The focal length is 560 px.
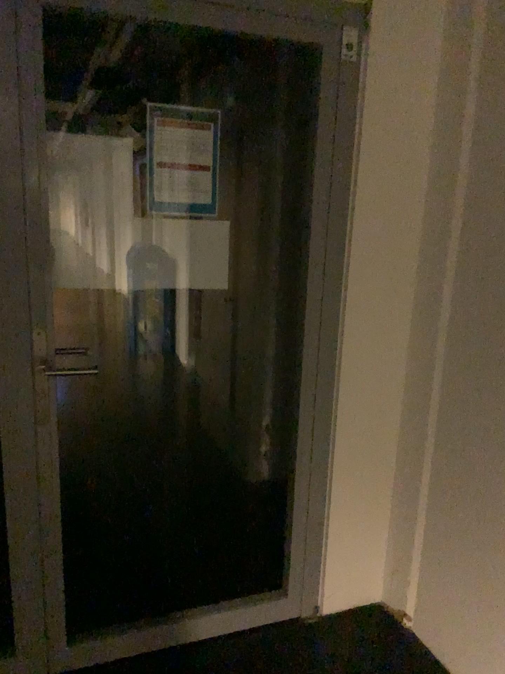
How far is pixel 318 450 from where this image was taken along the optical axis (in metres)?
1.95

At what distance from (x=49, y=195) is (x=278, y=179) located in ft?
4.84

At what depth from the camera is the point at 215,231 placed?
1703 mm

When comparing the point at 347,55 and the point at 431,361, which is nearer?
the point at 347,55

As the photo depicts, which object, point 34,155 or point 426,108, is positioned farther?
point 426,108

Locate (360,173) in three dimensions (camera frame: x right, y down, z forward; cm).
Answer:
(34, -49, 177)

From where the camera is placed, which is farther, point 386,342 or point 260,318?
point 260,318

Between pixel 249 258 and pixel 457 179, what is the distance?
4.34 feet

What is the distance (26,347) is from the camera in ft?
5.11

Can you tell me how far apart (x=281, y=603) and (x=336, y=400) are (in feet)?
2.62

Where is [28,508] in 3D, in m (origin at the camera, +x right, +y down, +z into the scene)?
(-0.66, 0.53, 1.66)

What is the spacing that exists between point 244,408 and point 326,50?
2.00m

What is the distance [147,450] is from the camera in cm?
345

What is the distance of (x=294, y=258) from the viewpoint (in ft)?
9.30

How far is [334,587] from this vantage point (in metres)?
2.13

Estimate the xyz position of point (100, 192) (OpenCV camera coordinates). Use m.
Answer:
(-0.42, -0.38, 1.57)

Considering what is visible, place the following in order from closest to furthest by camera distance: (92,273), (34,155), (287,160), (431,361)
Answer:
1. (34,155)
2. (92,273)
3. (431,361)
4. (287,160)

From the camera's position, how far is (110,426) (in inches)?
150

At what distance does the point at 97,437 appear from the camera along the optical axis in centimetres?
365

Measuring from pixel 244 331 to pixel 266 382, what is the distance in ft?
1.10

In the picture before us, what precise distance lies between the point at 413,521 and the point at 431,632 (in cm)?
37

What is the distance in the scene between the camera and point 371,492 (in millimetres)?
2072

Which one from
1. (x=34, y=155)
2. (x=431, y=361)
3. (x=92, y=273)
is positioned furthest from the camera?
(x=431, y=361)
